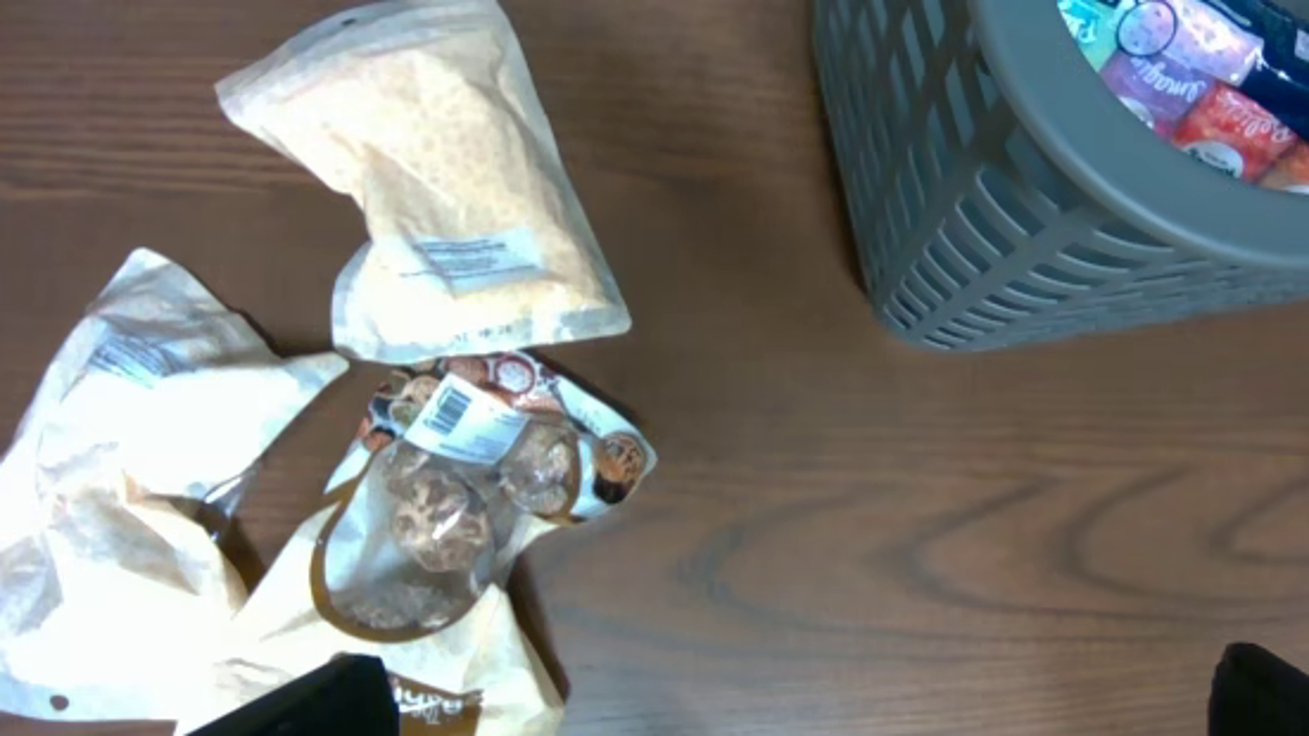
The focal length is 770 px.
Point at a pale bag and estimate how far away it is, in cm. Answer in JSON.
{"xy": [497, 459], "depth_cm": 37.6}
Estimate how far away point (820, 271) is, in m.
0.441
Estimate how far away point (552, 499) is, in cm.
37.1
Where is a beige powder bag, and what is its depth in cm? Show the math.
Pixel: (169, 395)
Edge pixels: (36, 715), (222, 306)
Size in the image = √((222 - 36)² + (715 - 306)²) = 449 px
Physical size ≈ 20.2 cm
Distance = focal length · physical size / size in the image = 770 · 20.2 / 449 = 34.6 cm
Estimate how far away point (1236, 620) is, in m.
0.442
